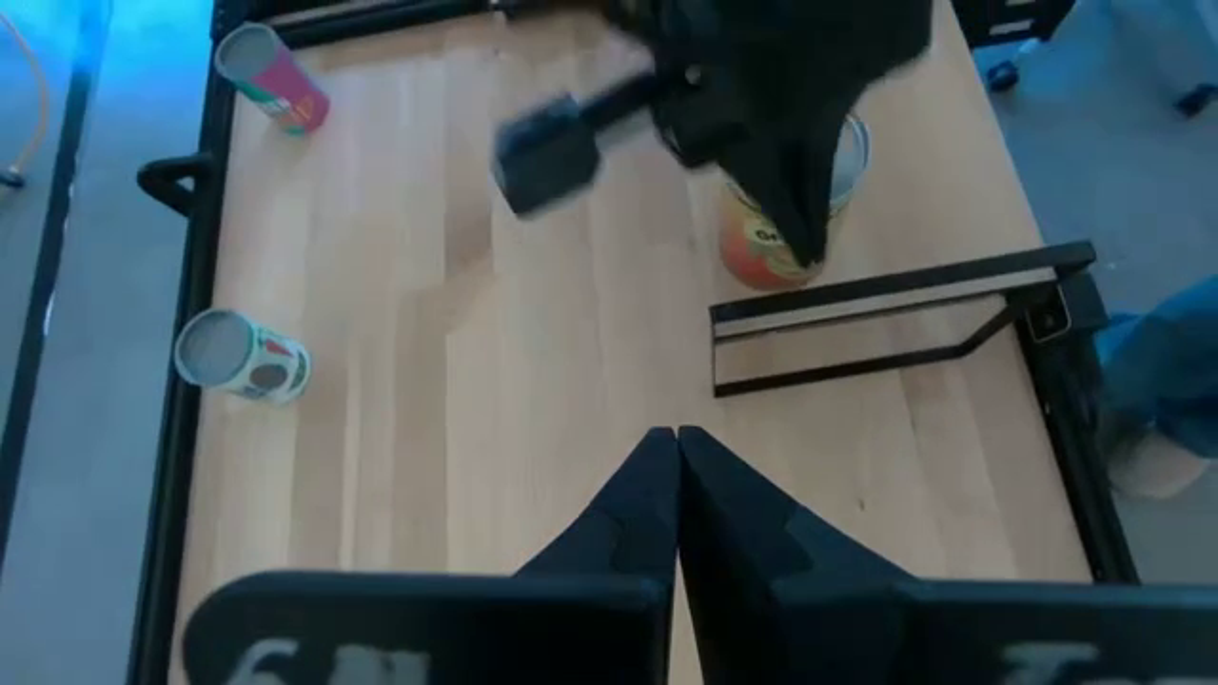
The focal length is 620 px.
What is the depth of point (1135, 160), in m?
1.330
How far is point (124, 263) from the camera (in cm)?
174.9
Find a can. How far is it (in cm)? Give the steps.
Position in the image: (242, 360)
Edge pixels: (233, 393), (251, 321)
Span in the image = √((251 − 233)² + (393 − 321)²) = 74 px
Actual span ≈ 6.0 cm
Distance from the camera = focal length × actual span / span in the image = 620 × 6.0 / 74 = 50.3 cm
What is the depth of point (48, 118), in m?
1.990
